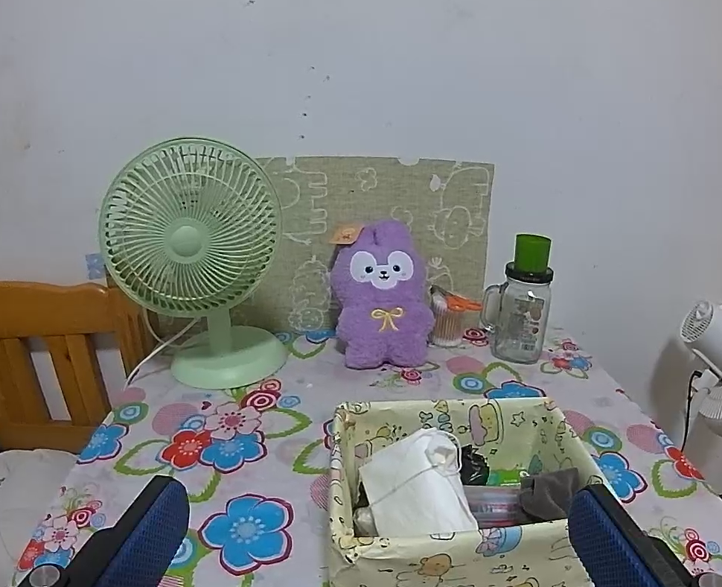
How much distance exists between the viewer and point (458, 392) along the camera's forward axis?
0.57m

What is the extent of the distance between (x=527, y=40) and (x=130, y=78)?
0.62 meters

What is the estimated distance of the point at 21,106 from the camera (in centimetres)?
58.0

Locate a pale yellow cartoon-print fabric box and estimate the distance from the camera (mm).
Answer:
(446,578), 239 mm

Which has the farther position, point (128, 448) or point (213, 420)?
point (213, 420)

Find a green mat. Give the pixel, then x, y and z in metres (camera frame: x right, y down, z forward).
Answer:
(402, 217), at (0.064, -0.120, 0.712)

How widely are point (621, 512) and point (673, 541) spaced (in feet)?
1.18

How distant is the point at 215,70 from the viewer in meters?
0.61

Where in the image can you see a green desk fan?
(193, 269)

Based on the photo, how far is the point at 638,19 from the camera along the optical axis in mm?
610

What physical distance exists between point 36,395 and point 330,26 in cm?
85.2

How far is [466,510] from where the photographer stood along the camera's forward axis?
0.26 metres

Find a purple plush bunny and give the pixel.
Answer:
[381, 299]

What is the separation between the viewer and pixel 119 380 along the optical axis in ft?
2.45

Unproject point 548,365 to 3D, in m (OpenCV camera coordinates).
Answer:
(0.280, 0.103, 0.637)

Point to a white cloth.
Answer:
[420,489]

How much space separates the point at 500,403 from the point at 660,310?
655mm

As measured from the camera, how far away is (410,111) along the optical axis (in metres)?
0.66

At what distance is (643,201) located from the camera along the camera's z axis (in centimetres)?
72.5

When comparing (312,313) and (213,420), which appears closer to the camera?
(213,420)

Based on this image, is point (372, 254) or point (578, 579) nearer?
point (578, 579)

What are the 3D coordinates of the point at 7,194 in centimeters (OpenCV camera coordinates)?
(-62.8, -19.9, 62.4)
